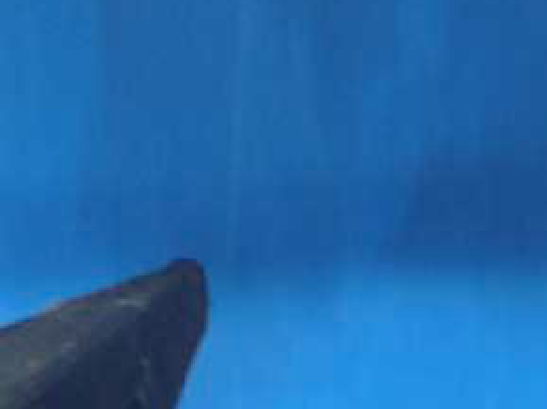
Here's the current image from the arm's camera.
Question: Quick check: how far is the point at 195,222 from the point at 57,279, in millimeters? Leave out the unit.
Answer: 25

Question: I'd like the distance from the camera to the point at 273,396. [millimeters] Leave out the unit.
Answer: 206

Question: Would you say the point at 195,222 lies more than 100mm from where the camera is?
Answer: yes

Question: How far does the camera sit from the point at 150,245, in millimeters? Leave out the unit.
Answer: 204

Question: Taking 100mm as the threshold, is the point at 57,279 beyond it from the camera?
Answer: yes

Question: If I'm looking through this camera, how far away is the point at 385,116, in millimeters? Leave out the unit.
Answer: 199

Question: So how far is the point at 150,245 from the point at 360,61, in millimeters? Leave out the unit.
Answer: 45

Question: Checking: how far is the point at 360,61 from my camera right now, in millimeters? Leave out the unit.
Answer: 198

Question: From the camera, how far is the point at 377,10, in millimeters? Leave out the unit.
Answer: 197

